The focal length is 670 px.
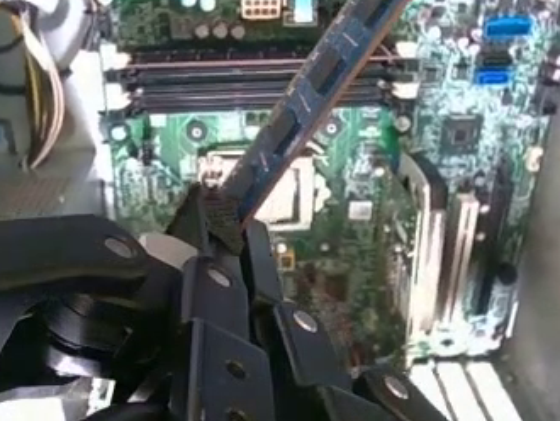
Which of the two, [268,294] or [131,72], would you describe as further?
[131,72]

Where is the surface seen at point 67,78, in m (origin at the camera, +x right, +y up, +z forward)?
(-0.118, 0.073, 0.366)

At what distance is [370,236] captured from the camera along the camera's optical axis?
16.37 inches

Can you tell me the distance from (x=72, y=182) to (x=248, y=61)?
0.361 feet

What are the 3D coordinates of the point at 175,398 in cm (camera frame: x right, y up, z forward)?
(-1.3, -2.4, 8.3)

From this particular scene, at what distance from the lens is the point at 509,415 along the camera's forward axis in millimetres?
416

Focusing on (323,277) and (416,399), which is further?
(323,277)

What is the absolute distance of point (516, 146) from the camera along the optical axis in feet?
1.302

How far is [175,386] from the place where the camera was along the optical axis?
0.086 metres

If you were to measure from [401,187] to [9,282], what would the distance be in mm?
292

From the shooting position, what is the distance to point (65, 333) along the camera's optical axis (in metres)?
0.102

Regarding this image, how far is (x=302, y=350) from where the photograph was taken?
0.112 m

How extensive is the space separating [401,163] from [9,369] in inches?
11.72

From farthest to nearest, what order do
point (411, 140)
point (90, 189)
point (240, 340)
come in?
point (411, 140), point (90, 189), point (240, 340)

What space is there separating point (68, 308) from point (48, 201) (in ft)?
0.776

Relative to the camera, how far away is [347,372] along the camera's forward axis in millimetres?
113

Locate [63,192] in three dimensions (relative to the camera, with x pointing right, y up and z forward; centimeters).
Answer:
(-10.9, 0.9, 33.1)

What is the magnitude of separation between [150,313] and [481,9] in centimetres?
30.6

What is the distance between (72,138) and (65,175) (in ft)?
0.133

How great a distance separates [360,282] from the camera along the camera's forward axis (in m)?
0.429

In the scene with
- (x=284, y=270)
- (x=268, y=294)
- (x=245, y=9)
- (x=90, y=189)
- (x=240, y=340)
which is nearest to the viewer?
(x=240, y=340)

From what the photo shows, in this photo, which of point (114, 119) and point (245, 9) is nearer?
point (245, 9)

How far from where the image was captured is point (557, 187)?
38.9 centimetres
